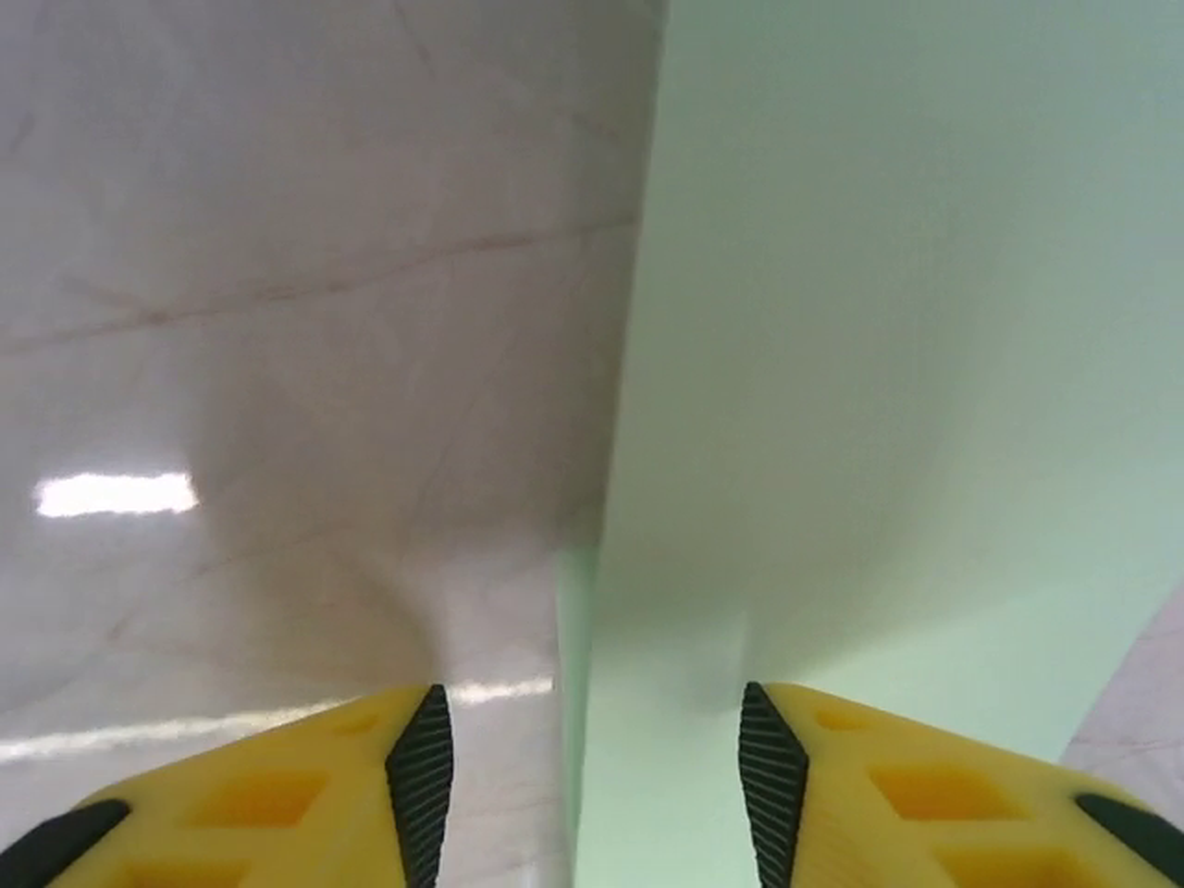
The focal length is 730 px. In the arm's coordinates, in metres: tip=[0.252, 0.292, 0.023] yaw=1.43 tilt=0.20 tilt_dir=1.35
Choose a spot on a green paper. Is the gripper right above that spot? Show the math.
Green paper: at (898, 489)
Going straight down, the gripper lands at: (579, 665)
Error right in the image ≈ 0.044 m
Error up in the image ≈ 0.022 m
Image right, in the arm's axes = (cos(yaw), sin(yaw)) = (cos(1.43), sin(1.43)) = (0.140, 0.990)
Image up, in the arm's axes = (-sin(yaw), cos(yaw)) = (-0.990, 0.140)
Move = error right × image right + error up × image up = 0.044 × (0.140, 0.990) + 0.022 × (-0.990, 0.140) = (-0.016, 0.047) m
Goal = tip + move = (0.252, 0.292) + (-0.016, 0.047) = (0.236, 0.339) m
Distance to move = √((-0.016)² + 0.047²) = 0.050 m
Lined up (within 0.02 m)? 0.050 ≥ 0.02, so no
